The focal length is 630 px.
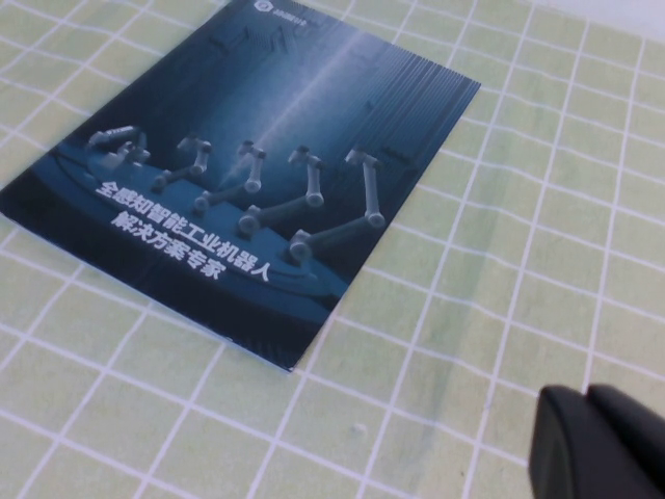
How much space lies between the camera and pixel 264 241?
0.38 meters

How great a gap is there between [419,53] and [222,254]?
0.821ft

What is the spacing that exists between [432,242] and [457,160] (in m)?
0.08

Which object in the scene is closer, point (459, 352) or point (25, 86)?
point (459, 352)

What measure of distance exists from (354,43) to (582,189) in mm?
210

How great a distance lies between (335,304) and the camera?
1.195 feet

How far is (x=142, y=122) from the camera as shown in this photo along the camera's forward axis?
430 mm

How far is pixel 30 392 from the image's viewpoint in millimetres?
316

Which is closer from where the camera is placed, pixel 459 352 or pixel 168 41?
pixel 459 352

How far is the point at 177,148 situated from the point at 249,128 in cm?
5.2

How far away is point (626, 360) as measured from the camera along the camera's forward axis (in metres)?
0.36

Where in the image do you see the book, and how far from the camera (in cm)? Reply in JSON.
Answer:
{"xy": [249, 177], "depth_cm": 41.2}

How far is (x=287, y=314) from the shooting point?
0.36 metres

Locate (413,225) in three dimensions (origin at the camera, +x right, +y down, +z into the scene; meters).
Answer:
(0.053, -0.024, 0.405)

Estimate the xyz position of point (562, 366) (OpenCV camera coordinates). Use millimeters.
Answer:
(130, 58, 356)

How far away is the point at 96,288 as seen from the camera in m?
0.35

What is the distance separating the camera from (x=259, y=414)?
0.32m

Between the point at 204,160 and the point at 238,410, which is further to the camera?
the point at 204,160
